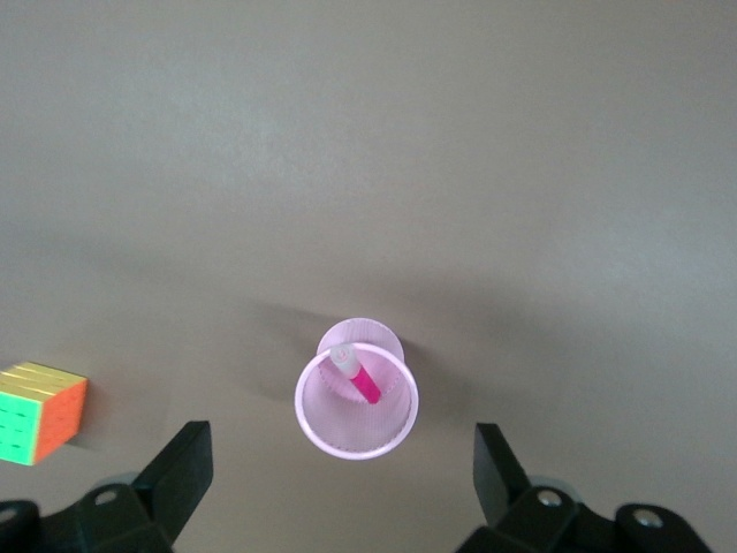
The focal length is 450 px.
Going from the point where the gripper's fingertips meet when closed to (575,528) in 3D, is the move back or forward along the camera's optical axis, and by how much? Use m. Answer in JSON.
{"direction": "back", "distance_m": 0.067}

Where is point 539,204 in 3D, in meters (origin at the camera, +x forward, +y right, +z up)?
(0.400, 0.151, 0.069)

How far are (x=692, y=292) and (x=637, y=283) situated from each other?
0.05 metres

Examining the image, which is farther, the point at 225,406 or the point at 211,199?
the point at 225,406

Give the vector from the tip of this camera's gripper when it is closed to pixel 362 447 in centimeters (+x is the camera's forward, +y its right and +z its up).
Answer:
(19.1, 0.3, -7.0)

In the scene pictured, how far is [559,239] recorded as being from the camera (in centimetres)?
40.4

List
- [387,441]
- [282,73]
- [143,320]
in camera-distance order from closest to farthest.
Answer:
[387,441] < [282,73] < [143,320]

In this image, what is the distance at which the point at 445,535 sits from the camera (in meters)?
0.45

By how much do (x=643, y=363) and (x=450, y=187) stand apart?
0.812 feet

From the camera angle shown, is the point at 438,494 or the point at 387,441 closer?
the point at 387,441

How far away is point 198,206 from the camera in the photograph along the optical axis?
404 millimetres

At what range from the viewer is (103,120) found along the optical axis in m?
0.39

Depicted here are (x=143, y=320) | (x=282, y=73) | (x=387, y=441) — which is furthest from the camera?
(x=143, y=320)

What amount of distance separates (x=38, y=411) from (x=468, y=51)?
47.7 cm

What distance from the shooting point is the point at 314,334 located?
1.374 ft

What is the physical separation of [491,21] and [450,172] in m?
0.13

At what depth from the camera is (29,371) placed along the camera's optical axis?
1.354 ft

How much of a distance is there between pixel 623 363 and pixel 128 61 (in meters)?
0.53

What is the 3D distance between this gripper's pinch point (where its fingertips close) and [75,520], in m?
0.09

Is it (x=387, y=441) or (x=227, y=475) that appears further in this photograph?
(x=227, y=475)

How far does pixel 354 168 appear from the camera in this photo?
1.304 feet

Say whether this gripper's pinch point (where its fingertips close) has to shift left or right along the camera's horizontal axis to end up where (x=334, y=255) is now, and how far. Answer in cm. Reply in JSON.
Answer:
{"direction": "left", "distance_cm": 2.4}

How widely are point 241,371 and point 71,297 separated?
17.3 centimetres

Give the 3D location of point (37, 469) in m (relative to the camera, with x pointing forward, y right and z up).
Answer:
(0.441, -0.333, -0.187)

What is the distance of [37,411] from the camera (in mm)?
372

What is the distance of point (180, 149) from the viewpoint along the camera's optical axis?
1.301 feet

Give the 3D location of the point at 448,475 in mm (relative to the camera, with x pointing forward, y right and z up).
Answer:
(437, 75, -190)
